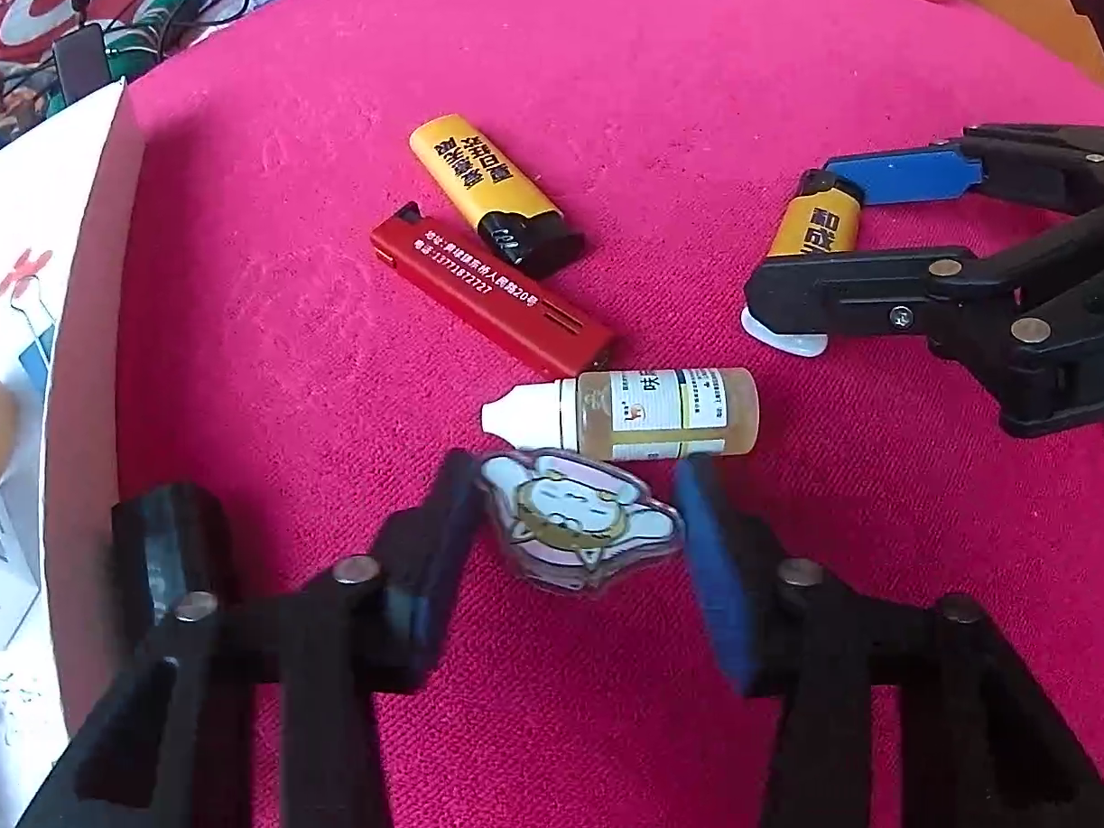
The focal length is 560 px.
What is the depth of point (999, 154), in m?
0.131
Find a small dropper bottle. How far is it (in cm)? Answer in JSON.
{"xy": [628, 418], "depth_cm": 11.7}
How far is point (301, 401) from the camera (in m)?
0.134
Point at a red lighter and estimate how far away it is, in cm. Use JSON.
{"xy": [493, 296], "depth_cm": 14.0}
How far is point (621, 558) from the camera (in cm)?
10.2
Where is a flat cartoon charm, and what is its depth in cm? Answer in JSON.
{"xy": [583, 522], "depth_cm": 10.5}
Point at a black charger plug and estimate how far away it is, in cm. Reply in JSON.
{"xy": [168, 558], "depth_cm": 9.0}
